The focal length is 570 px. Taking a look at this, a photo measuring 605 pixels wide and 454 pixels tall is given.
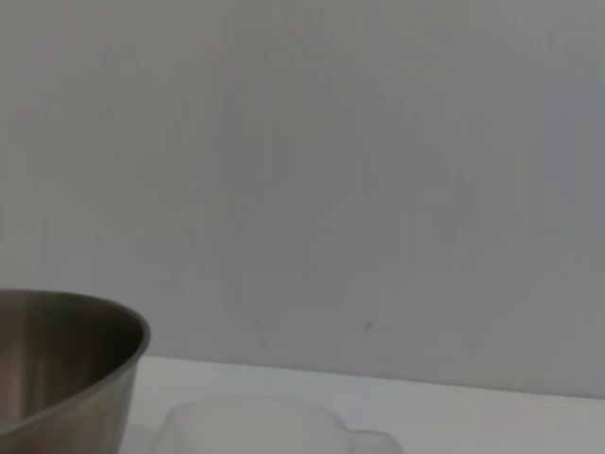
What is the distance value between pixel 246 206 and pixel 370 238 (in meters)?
0.09

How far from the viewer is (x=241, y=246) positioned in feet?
1.41

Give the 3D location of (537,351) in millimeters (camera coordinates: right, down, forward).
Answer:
(163, 88, 413)

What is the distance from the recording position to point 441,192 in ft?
1.31

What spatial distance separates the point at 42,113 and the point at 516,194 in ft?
1.15

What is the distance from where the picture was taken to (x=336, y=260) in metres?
0.42

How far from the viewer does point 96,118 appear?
1.396 feet

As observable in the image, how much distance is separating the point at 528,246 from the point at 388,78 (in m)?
0.15

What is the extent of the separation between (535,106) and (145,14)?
272 mm

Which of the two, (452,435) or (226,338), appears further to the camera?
(226,338)

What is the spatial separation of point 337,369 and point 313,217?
0.393ft

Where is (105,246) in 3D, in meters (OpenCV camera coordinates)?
(-0.159, 0.014, 0.449)

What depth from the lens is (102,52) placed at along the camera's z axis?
413 mm

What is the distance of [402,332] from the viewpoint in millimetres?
425

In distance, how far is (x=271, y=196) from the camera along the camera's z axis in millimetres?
418

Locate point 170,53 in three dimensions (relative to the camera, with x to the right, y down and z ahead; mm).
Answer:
(-97, -123, 405)

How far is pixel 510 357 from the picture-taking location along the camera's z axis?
0.42 m

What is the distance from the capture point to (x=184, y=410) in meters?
0.38

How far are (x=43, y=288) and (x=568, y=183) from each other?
0.40 m
